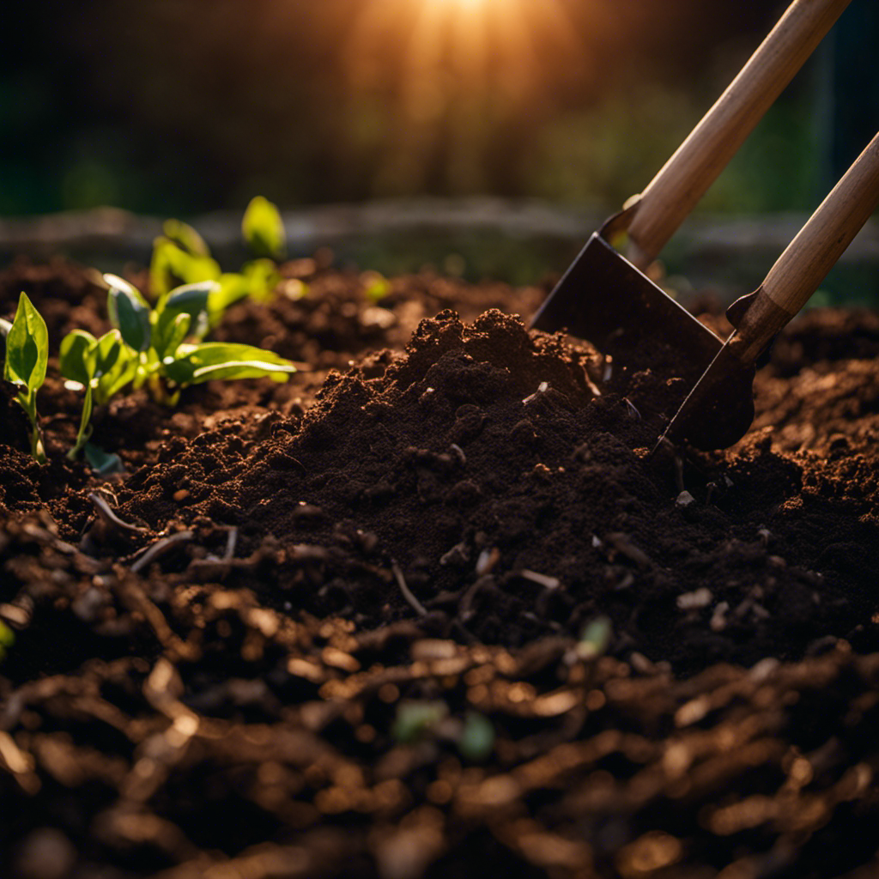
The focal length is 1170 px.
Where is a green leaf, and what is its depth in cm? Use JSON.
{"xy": [225, 363], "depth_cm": 61.0}
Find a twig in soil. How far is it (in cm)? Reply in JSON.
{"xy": [160, 548], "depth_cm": 48.1}
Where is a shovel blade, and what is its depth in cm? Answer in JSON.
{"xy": [626, 313], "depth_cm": 60.8}
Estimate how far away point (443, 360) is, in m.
0.545
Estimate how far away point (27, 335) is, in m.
0.559
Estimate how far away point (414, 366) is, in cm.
55.9
